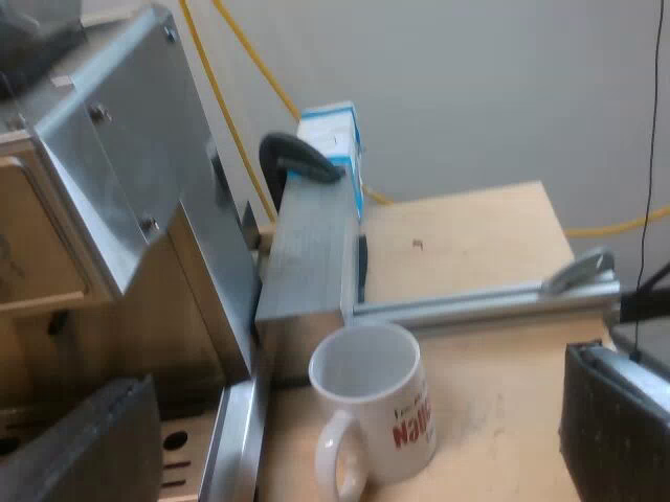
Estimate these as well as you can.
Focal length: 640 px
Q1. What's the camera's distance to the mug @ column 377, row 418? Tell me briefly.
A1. Around 429 mm.

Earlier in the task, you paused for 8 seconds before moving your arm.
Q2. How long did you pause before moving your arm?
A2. 8 seconds

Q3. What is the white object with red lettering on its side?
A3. A mug

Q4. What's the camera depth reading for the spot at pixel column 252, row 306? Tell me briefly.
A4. The depth is 558 mm.

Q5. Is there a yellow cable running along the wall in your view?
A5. Yes, a yellow cable runs along the wall.

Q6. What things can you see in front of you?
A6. I can see a printed mug, a metal machine, wooden boards, metal bars, a blue and white box and a yellow cable.

